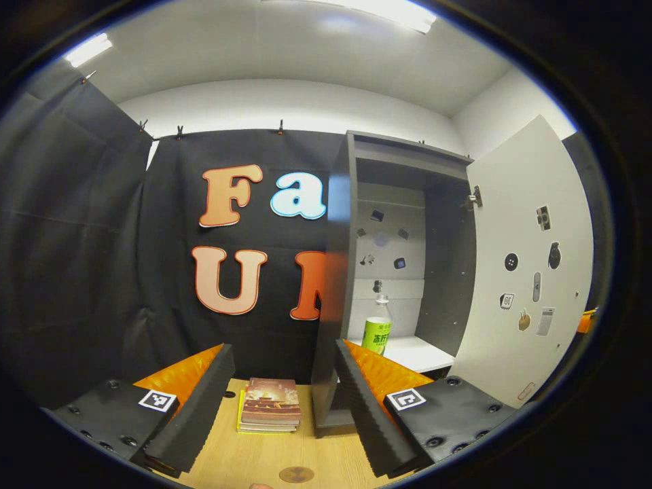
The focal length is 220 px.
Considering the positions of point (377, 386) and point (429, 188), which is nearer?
point (377, 386)

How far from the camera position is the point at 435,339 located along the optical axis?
58.4cm

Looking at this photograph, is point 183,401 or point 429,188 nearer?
point 183,401

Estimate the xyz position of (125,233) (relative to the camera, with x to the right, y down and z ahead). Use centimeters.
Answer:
(-82.9, -5.9, 62.0)

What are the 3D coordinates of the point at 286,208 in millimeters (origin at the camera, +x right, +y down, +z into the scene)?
(-165, -172, 897)

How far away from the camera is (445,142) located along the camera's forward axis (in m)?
1.546

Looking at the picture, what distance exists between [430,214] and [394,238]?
17.3 cm

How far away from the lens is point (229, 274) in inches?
32.33

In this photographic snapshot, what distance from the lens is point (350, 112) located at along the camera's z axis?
1374 millimetres

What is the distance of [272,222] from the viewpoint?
2.879ft

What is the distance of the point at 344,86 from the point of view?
1.434m

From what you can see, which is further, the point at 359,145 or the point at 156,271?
the point at 156,271

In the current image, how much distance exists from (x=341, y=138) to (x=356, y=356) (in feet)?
3.717

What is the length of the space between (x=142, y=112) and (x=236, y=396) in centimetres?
232.4

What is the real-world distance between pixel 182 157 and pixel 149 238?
1.702 ft

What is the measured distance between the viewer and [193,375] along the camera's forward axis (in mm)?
83

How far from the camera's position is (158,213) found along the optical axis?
0.778 metres
